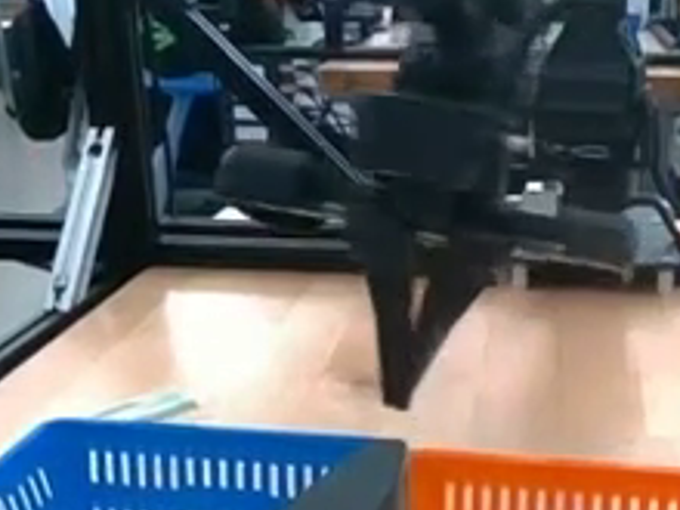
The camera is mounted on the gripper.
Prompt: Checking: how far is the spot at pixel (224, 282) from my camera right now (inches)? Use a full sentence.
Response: Measured from the camera, the spot at pixel (224, 282) is 31.0 in away.

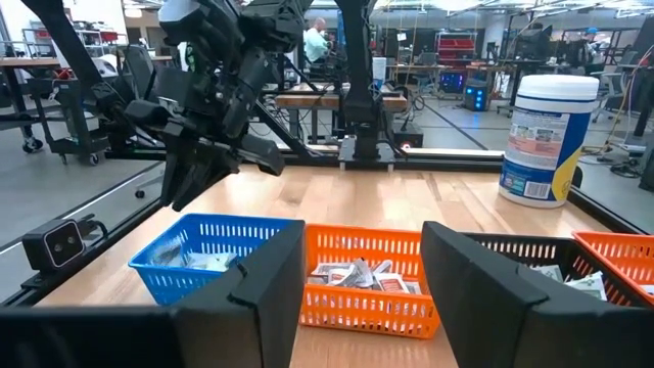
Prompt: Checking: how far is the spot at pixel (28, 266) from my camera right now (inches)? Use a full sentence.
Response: Measured from the camera, the spot at pixel (28, 266) is 15.7 in away.

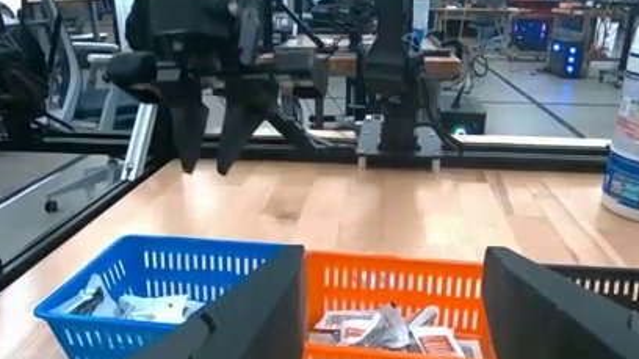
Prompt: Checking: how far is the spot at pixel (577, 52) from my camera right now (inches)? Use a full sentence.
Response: Measured from the camera, the spot at pixel (577, 52) is 148.5 in away.

